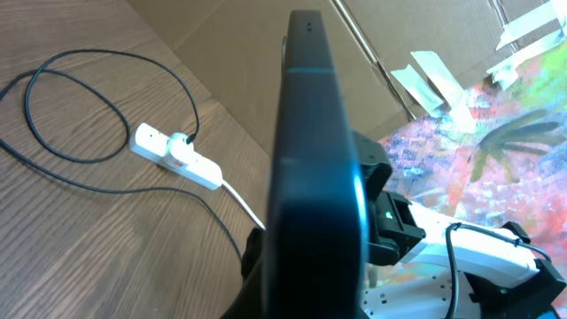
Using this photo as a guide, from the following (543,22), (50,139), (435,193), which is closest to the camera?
(50,139)

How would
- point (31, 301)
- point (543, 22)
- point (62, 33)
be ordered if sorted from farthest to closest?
point (543, 22), point (62, 33), point (31, 301)

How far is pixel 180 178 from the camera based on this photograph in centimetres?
57.9

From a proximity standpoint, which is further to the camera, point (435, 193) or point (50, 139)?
point (435, 193)

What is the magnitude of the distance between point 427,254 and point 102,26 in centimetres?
76.0

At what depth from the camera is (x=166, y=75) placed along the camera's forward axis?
0.731 metres

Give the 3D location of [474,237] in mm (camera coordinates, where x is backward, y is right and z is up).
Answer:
(-350, 233, -95)

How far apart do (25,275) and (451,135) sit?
1014 mm

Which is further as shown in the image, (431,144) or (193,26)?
(431,144)

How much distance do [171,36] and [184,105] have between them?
228 mm

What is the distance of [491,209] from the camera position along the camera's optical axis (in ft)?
3.367

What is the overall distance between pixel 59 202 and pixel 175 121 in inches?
12.83

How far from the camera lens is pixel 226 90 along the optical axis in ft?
2.832

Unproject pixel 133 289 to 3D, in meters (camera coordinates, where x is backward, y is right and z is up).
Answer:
(-0.393, -0.208, -0.178)

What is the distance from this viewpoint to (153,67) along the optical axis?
70.7 centimetres

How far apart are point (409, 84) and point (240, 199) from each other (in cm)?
57.1

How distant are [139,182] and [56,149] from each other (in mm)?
127

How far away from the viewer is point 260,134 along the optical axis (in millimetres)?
924

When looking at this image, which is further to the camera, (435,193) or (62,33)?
(435,193)

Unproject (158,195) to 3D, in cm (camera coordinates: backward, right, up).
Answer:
(-51.1, -22.5, -6.3)

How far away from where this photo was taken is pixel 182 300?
44.2cm

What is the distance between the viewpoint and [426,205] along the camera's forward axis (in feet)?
3.418

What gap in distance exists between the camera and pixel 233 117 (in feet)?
2.970
